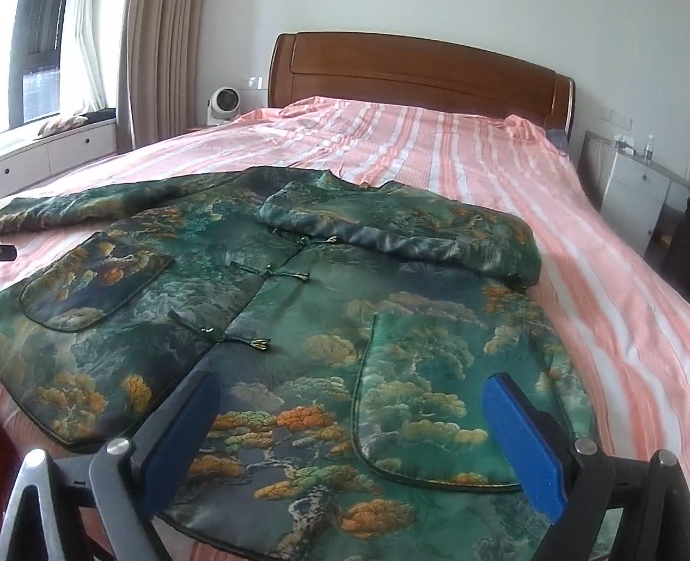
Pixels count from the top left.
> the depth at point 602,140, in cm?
I'd say 151.6 cm.
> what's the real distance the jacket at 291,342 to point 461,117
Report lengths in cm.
Around 176.2 cm, point to point.
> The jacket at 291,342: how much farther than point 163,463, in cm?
17.2 cm, approximately.
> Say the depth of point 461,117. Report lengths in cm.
157.9 cm from the camera.
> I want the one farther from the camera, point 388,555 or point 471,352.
It's point 471,352.
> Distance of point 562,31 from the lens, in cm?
It's about 134.0 cm away.
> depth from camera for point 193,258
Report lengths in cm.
Looks like 33.5 cm.
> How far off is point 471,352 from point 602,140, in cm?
Estimated: 221.3 cm.
